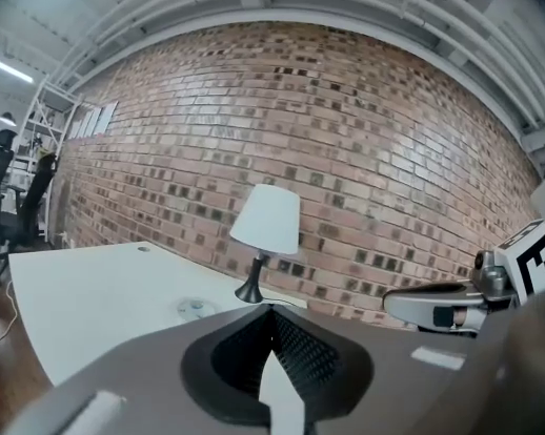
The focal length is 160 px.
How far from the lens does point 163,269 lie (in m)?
0.446

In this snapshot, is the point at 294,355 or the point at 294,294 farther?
the point at 294,294

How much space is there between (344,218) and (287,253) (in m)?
0.283

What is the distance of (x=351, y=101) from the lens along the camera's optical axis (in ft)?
1.873

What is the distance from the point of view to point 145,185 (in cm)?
64.2

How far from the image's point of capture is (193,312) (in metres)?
0.271

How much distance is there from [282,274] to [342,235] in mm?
259

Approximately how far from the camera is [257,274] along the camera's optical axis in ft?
1.533

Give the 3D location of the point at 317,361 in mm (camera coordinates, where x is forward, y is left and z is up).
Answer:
(53, -20, -63)

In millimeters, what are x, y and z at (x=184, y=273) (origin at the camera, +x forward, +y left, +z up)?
(476, 298, -189)

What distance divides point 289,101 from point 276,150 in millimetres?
246

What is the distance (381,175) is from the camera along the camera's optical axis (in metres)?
0.542

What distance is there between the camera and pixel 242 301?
1.413 feet

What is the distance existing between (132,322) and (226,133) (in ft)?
2.250

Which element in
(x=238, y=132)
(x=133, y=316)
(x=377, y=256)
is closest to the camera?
(x=133, y=316)

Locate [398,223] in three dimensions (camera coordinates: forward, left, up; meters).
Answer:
(0.524, -0.484, -0.017)

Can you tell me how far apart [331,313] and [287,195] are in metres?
0.480

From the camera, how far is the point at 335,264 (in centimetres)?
54.0

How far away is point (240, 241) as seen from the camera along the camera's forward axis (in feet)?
1.251

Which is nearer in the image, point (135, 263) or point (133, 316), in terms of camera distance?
point (133, 316)

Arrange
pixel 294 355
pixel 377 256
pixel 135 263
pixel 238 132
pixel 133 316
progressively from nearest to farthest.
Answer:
pixel 294 355
pixel 133 316
pixel 135 263
pixel 377 256
pixel 238 132

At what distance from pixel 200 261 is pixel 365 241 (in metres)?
0.643

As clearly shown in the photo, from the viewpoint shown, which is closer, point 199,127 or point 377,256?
point 377,256
